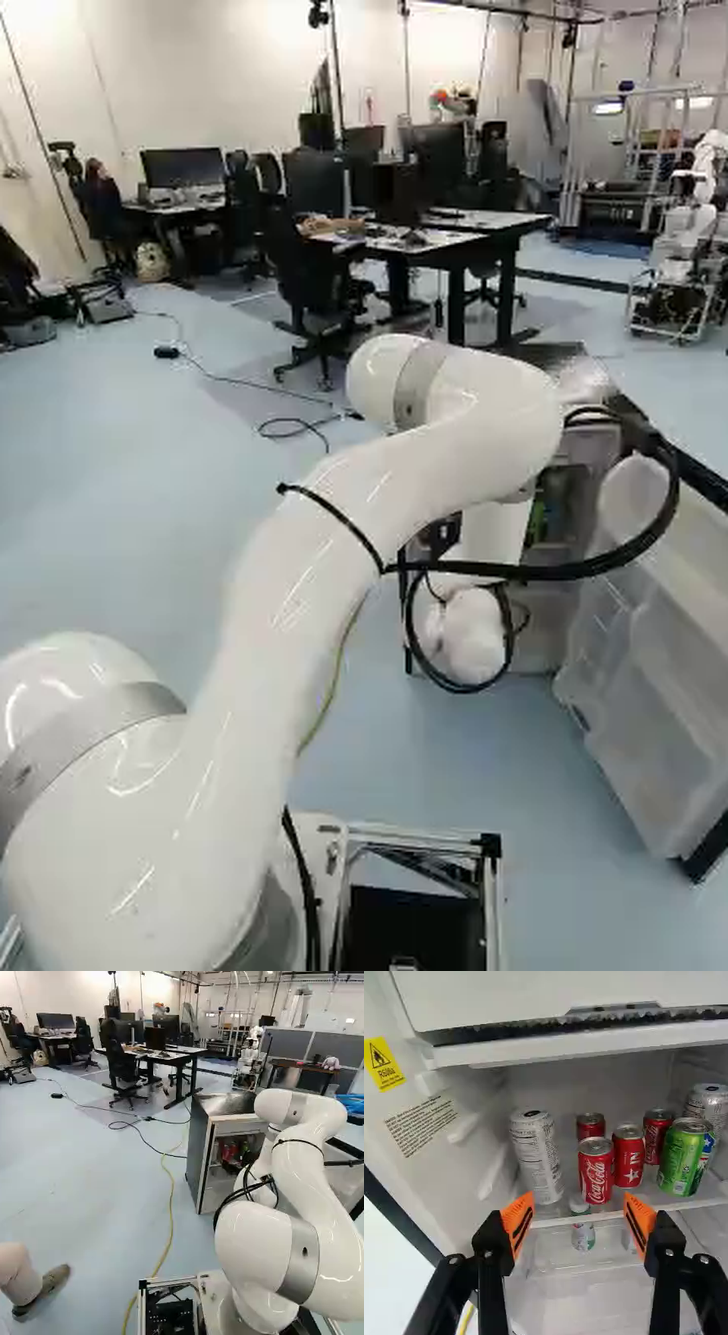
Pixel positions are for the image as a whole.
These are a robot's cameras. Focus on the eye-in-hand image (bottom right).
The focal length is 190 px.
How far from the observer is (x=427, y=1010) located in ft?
0.571

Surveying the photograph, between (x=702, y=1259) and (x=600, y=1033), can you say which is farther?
(x=600, y=1033)

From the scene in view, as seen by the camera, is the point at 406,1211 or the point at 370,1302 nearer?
the point at 406,1211

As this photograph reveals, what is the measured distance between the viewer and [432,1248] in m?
0.206

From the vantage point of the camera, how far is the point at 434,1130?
206mm

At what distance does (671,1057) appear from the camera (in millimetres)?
419

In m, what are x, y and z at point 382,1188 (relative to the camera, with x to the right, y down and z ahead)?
(-0.123, 0.028, 0.168)

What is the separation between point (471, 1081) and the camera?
288mm

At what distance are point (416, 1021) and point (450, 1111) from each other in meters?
0.082

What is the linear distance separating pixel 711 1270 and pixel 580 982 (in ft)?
0.718

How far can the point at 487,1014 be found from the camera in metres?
0.174

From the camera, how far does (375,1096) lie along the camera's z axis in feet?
0.506

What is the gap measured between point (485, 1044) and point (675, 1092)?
16.96 inches

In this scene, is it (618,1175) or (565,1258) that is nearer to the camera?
(618,1175)

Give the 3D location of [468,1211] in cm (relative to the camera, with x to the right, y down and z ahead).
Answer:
(-8.9, 7.0, 24.3)

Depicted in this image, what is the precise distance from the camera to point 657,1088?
0.456 metres

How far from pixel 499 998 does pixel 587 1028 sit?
78 mm
